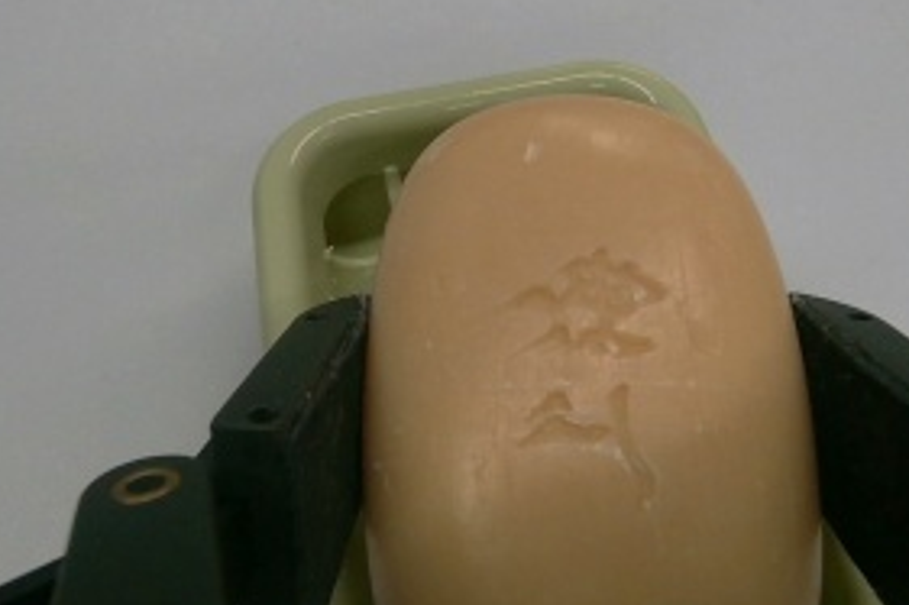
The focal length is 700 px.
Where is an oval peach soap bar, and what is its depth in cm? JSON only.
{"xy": [593, 499], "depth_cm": 7.2}
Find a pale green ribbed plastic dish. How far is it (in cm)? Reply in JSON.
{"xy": [341, 160], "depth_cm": 13.2}
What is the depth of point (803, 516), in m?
0.079
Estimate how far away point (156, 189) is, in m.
0.161
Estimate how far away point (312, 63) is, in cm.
17.7
